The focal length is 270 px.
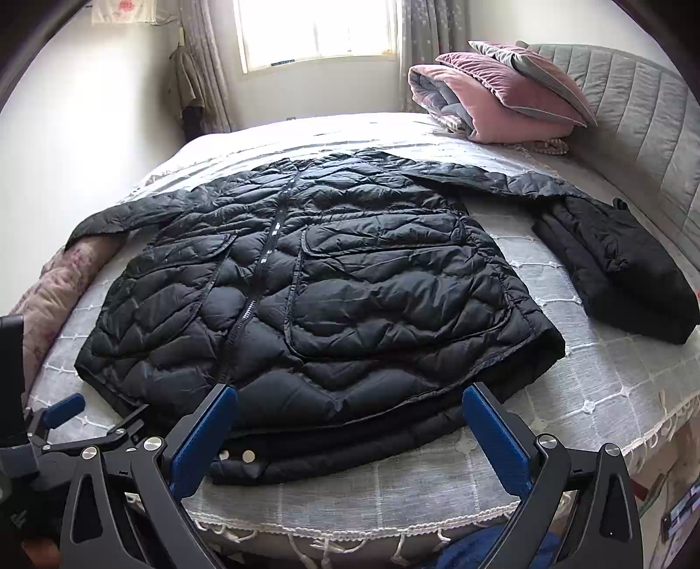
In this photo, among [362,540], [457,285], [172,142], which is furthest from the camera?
[172,142]

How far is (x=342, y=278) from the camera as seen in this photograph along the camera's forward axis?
0.247 metres

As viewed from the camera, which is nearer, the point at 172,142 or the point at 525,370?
the point at 525,370

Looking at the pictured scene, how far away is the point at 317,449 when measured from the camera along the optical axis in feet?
0.528

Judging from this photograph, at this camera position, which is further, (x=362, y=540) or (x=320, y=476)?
(x=320, y=476)

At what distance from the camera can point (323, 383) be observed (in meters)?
0.184

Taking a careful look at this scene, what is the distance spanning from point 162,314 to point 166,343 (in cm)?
3.8

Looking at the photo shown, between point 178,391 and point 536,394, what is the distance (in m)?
0.296

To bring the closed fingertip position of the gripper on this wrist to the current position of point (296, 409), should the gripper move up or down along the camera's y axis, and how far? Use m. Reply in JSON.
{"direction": "down", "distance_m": 0.030}

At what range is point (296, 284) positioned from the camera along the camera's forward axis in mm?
250

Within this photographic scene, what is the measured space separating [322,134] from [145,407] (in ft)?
3.013

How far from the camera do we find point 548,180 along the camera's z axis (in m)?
0.392

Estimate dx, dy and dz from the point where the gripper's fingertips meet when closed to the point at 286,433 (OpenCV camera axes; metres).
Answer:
(-0.045, 0.048, 0.038)

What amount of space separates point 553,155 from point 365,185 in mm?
1013

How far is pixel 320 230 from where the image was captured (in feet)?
0.993

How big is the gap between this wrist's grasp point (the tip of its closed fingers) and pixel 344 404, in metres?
0.050

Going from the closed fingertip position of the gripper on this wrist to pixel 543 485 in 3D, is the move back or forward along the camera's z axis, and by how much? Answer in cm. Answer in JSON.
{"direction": "back", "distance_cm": 8.3}

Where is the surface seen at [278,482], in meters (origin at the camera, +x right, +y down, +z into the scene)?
(-0.049, 0.116, 0.150)

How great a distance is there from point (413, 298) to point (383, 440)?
0.116 m

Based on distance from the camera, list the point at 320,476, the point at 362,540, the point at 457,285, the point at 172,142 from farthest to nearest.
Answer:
the point at 172,142
the point at 457,285
the point at 320,476
the point at 362,540

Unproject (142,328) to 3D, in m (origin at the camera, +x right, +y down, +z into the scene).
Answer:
(-0.217, 0.021, 0.220)

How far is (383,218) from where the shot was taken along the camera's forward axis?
31.9cm

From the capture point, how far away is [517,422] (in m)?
0.076

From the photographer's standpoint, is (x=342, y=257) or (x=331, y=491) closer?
(x=331, y=491)

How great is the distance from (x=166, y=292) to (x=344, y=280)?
19.6cm

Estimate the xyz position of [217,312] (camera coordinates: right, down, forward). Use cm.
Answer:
(-12.5, 0.3, 23.2)

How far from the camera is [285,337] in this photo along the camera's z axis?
21.1 centimetres
